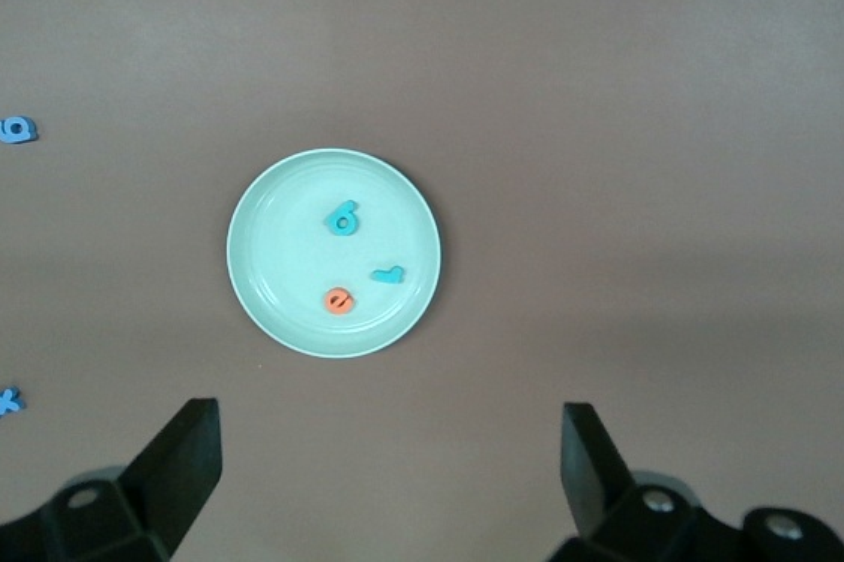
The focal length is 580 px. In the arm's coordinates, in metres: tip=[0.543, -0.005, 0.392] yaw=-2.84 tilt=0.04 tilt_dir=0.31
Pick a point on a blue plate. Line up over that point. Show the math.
Blue plate: at (332, 223)
Where the gripper would land: (433, 222)
Offset right in the image ≈ -0.095 m
Offset up in the image ≈ -0.003 m
Image right, in the arm's axes = (cos(yaw), sin(yaw)) = (cos(-2.84), sin(-2.84)) = (-0.955, -0.297)
Image up, in the arm's axes = (-sin(yaw), cos(yaw)) = (0.297, -0.955)
Move = offset right × image right + offset up × image up = -0.095 × (-0.955, -0.297) + (-0.003) × (0.297, -0.955) = (0.090, 0.031) m
Goal = tip + move = (0.543, -0.005) + (0.090, 0.031) = (0.633, 0.026) m
Distance to move = √(0.090² + 0.031²) = 0.095 m
Lined up before the move (within 0.02 m)? 0.095 ≥ 0.02, so no
